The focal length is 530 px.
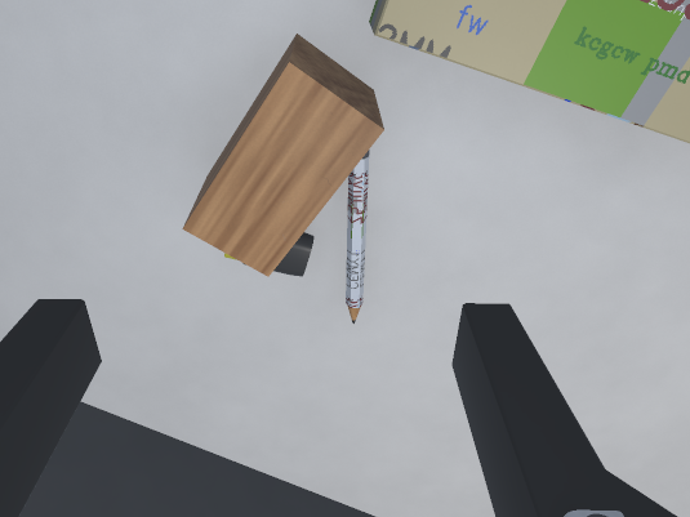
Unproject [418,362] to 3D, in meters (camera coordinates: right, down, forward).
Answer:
(0.045, 0.064, 0.327)

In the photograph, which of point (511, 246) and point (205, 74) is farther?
point (511, 246)

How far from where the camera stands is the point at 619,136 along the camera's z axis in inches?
9.85

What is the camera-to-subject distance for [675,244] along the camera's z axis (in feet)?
0.932

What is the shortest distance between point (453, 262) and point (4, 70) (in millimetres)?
233

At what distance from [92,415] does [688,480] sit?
61.4cm

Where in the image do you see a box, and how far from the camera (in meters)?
(581, 26), 0.193 meters

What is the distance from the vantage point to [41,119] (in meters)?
0.237

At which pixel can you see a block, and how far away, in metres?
(285, 157), 0.195 metres

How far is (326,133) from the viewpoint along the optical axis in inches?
7.51

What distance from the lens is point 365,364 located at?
0.326 m

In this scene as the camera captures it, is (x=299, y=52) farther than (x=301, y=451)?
No

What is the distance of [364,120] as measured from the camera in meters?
0.189

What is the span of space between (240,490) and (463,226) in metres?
0.559

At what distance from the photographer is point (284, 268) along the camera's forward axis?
0.270 metres

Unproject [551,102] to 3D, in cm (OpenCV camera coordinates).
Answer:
(9.3, -7.0, 24.1)

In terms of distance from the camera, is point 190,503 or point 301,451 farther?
point 190,503

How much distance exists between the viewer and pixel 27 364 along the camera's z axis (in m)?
0.084

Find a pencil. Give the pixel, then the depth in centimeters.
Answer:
(356, 235), 26.5 centimeters

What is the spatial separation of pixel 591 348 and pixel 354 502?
0.690 feet
